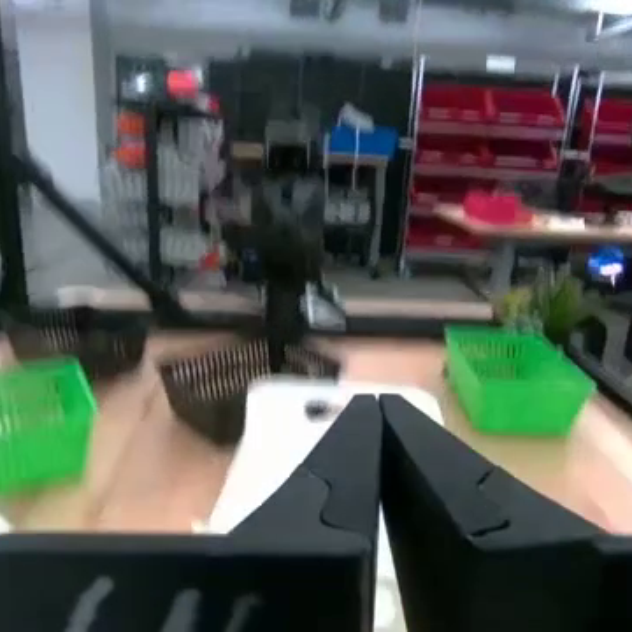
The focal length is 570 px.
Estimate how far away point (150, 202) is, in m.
2.56
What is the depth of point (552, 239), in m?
2.46
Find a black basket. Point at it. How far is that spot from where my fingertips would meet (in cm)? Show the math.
Where the fingertips would meet: at (374, 417), depth ≈ 10.9 cm
Black basket: at (100, 341), depth ≈ 56.8 cm
Ahead = object depth - fingertip depth = 56.8 - 10.9 = 45.9 cm
Right of the fingertips ≈ -22.8 cm
Down from the fingertips ≈ 0.2 cm
Straight-line distance = sqrt(ahead^2 + right^2 + down^2) = sqrt(45.9^2 + (-22.8)^2 + 0.2^2) = 51.3 cm
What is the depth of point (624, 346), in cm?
320.6
